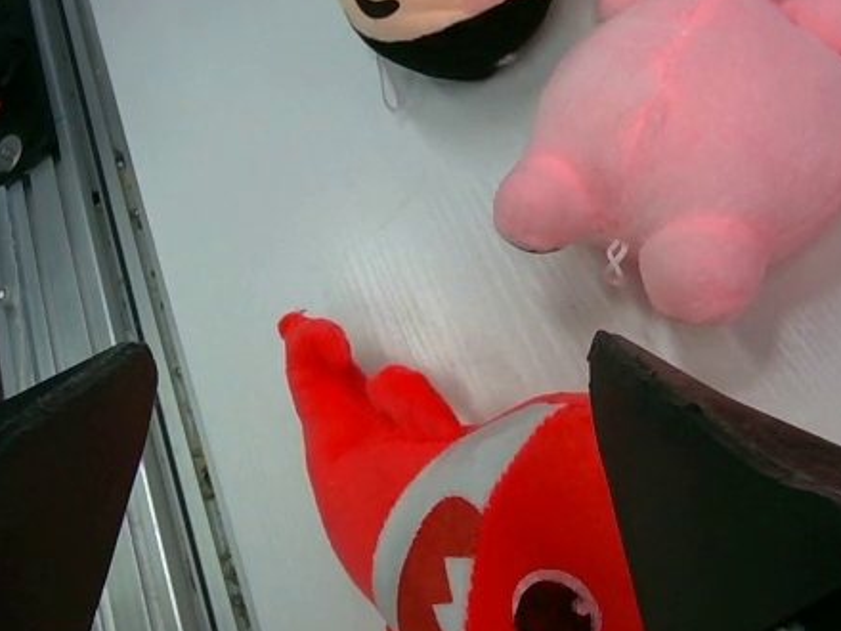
Input: If the pink animal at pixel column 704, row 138 were slid sideways to the nearer side edge of the photo, which edge would it reach, right or left?
Output: right
Input: Is the pink animal closer to the image's right edge than to its left edge?
Output: yes
